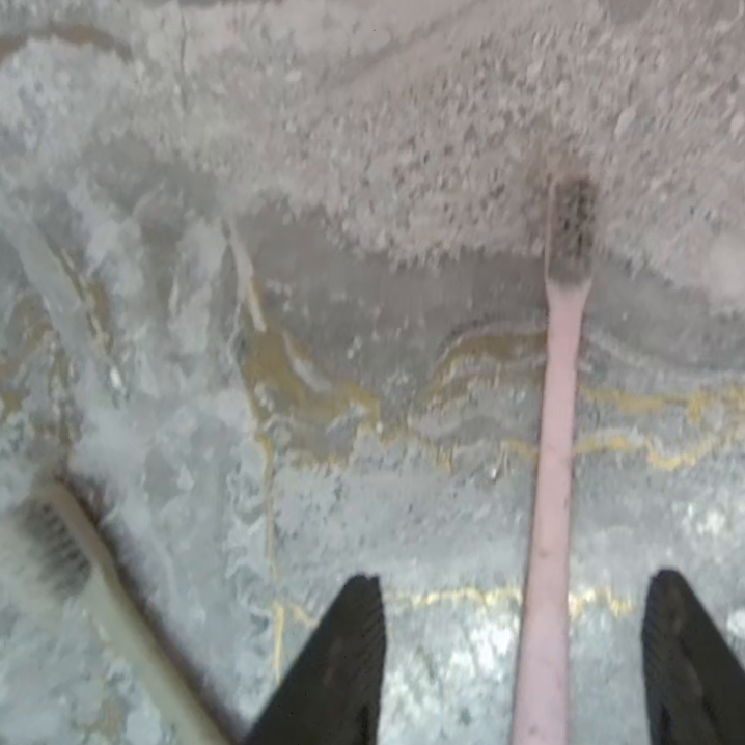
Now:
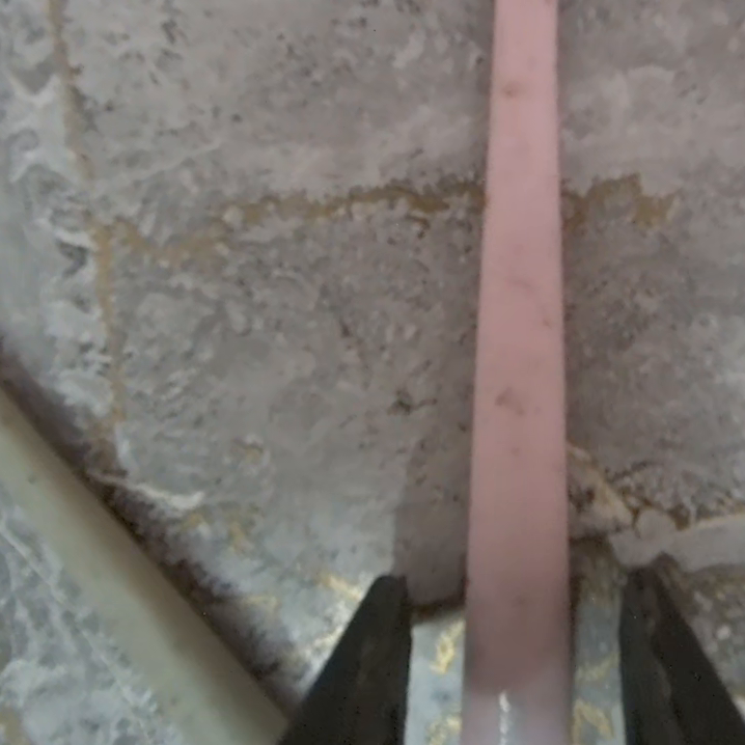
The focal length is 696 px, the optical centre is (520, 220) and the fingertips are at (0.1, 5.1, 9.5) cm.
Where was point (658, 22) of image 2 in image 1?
[625, 501]
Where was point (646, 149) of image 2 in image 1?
[618, 570]
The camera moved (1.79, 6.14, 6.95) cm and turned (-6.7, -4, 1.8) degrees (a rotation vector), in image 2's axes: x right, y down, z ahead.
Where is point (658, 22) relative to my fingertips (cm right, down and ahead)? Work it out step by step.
In image 1: (625, 501)
Lens distortion: small, but non-square pixels can throw off triangulation
Depth by eye ≈ 8.7 cm
Right of the camera ≈ 1.7 cm
Down from the camera ≈ -2.3 cm
Offset = (right, down, depth) - fingertips = (1.7, -2.3, 8.7) - (0.1, 5.1, 9.5) = (1.6, -7.4, -0.8) cm
Between the fingers? no
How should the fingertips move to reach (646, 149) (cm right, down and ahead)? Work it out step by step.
In image 1: (618, 570)
Lens distortion: small, but non-square pixels can throw off triangulation
Depth by eye ≈ 8.9 cm
Right of the camera = (x - centre x) · depth / focal length = (646 - 520) · 8.9 / 696 = 1.6 cm
Down from the camera = (y - centre y) · depth / focal length = (149 - 220) · 8.9 / 696 = -0.9 cm
Offset = (right, down, depth) - fingertips = (1.6, -0.9, 8.9) - (0.1, 5.1, 9.5) = (1.5, -6.0, -0.6) cm
Between the fingers? no
